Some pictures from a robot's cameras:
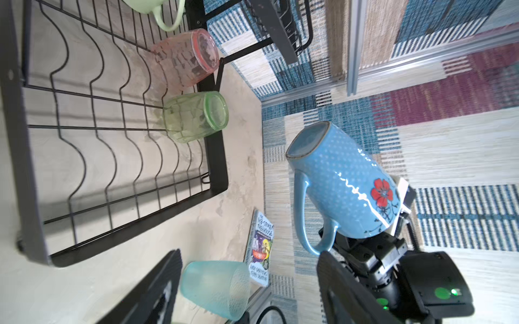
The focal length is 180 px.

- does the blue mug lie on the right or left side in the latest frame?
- right
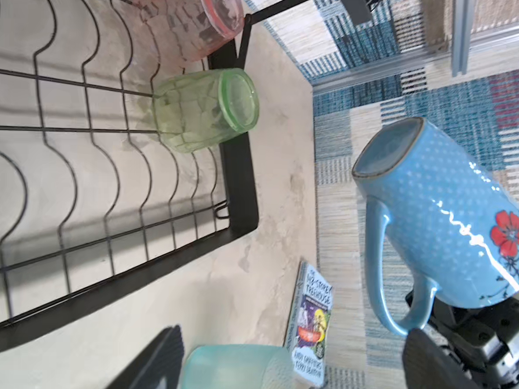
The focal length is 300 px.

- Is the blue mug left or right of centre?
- right
